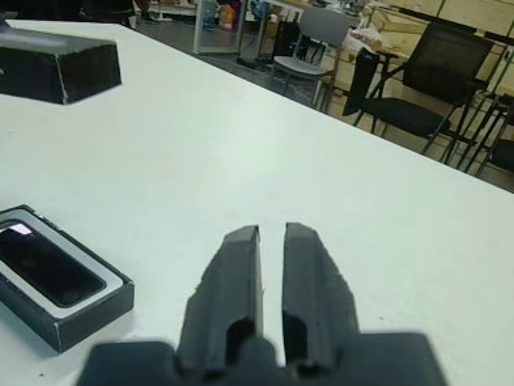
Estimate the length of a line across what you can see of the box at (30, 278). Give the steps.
Physical size: about 5.1 cm
Opposite edges: (7, 305), (69, 236)
Apparent size = sqrt((69 - 7)^2 + (305 - 236)^2) = 93 px
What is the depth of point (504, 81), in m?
2.177
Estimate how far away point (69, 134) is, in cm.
40.3
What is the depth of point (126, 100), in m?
0.514
